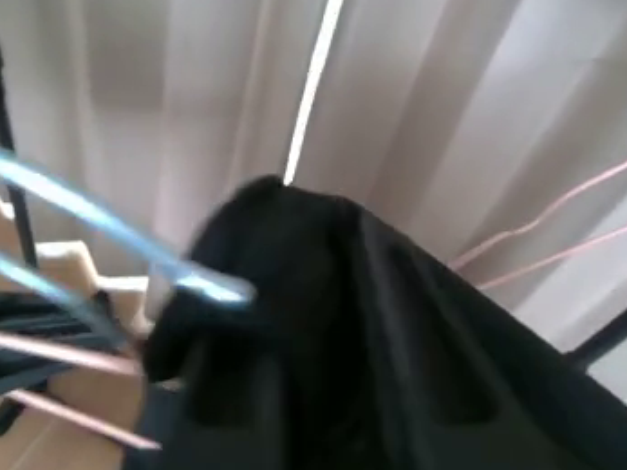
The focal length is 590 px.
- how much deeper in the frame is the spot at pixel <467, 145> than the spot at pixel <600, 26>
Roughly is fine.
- The spot at pixel <467, 145> is farther by 15 centimeters.
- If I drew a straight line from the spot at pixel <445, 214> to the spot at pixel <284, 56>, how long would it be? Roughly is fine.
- approx 30 centimeters
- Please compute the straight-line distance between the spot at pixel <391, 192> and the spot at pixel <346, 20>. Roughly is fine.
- Roughly 25 centimeters.
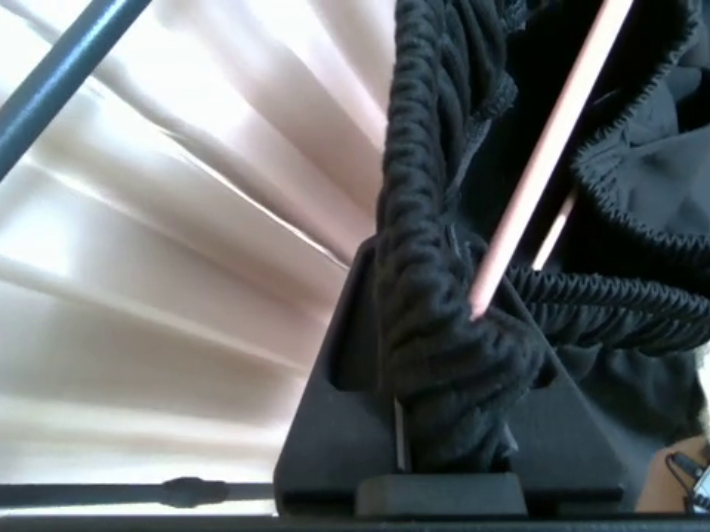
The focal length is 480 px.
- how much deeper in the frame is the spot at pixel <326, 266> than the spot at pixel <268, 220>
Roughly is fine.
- The spot at pixel <326, 266> is farther by 15 centimeters.
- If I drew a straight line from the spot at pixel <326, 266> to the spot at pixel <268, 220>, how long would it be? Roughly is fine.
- approx 19 centimeters
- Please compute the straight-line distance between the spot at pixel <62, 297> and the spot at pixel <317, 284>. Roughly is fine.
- Roughly 44 centimeters.
